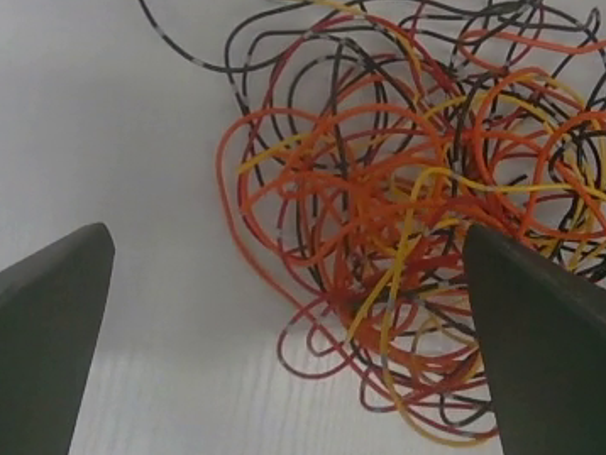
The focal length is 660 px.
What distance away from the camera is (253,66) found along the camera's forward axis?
0.221 metres

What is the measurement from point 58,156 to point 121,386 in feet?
0.258

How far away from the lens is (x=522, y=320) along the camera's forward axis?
0.121 meters

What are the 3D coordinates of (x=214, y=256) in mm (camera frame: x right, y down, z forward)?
(-30, 9, 223)

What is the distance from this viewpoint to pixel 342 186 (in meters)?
0.211

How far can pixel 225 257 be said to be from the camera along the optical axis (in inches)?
8.82

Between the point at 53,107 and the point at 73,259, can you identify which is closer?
the point at 73,259

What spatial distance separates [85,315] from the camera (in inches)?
5.37

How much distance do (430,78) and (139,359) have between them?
138 millimetres

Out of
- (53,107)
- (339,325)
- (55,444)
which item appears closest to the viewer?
(55,444)

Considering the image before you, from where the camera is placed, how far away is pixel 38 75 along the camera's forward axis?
0.691 ft

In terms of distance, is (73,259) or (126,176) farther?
(126,176)

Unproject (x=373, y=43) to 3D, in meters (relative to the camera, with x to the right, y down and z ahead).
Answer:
(0.025, -0.065, 0.228)

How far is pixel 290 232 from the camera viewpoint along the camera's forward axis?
0.741 ft

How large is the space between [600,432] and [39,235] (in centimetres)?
17.7

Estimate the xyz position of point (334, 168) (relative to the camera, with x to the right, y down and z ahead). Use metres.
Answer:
(0.010, -0.020, 0.220)

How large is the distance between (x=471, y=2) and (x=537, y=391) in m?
0.164

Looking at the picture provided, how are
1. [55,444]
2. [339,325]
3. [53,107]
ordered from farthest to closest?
[339,325] > [53,107] > [55,444]

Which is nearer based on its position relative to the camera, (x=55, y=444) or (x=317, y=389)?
(x=55, y=444)

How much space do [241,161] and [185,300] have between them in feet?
0.164

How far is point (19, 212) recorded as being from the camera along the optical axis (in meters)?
0.212

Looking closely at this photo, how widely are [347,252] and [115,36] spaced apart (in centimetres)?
10.5

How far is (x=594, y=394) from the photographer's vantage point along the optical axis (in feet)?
0.304
